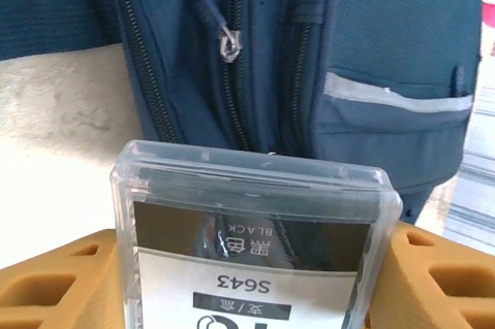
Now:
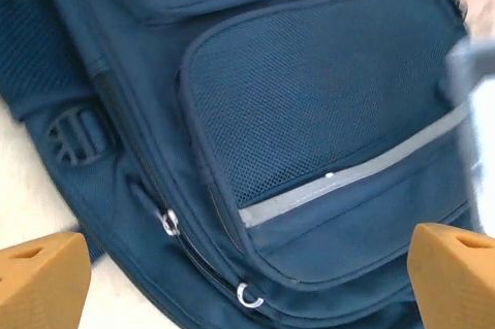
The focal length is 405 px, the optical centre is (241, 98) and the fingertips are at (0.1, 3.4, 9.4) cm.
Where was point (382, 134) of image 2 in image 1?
[421, 82]
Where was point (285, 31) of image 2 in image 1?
out of view
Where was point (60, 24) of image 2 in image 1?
out of view
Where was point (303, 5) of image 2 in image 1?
out of view
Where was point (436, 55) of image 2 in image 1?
[465, 42]
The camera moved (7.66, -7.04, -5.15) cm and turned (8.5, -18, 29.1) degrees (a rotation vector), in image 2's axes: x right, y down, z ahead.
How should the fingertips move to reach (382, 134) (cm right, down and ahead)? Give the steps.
In image 1: (421, 82)
Lens distortion: small
With the camera's turn undone = (421, 82) rotated by (-8.5, 18, -29.1) degrees = (571, 4)
Parallax in x = 571 - 382 = 189 px
Pixels from centre = 571 - 241 = 330 px
Depth = (focal length * move right - pixels from centre * move ahead) / parallax = (405 * 7.66 - 330 * (-5.15)) / 189 = (3102.3 - (-1699.5)) / 189 = 4801.8 / 189 = 25.4 cm
Right of the camera = (x - centre x) * depth / focal length = (382 - 241) * 25.4 / 405 = 8.8 cm
Down from the camera = (y - centre y) * depth / focal length = (134 - 98) * 25.4 / 405 = 2.3 cm
From the fingertips = (right, down, depth) - fingertips = (8.8, 2.3, 25.4) - (0.1, 3.4, 9.4) = (8.7, -1.1, 16.0) cm
Is that point where the fingertips would close? no
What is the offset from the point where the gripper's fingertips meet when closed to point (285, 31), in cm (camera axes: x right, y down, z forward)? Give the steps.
In image 1: out of view, so can't triangulate
Depth ≈ 24.8 cm
Right of the camera = (x - centre x) * depth / focal length = (285 - 241) * 24.8 / 405 = 2.7 cm
Down from the camera = (y - centre y) * depth / focal length = (31 - 98) * 24.8 / 405 = -4.1 cm
From the fingertips = (right, down, depth) - fingertips = (2.7, -4.1, 24.8) - (0.1, 3.4, 9.4) = (2.6, -7.5, 15.4) cm
Is that point where the fingertips would close? no
